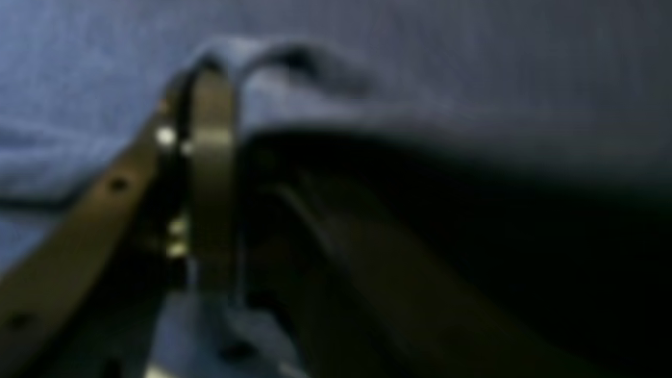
nearer item, the spot at pixel [529, 70] vs the spot at pixel [74, 78]: spot at pixel [529, 70]
nearer item, the spot at pixel [36, 154] vs the spot at pixel [334, 3]: spot at pixel [334, 3]
nearer item, the spot at pixel [533, 102] vs the spot at pixel [267, 26]: spot at pixel [533, 102]
depth of the spot at pixel [456, 59] (inches): 7.3
the spot at pixel [334, 3] distance from the spot at pixel [36, 154] (inches): 6.8
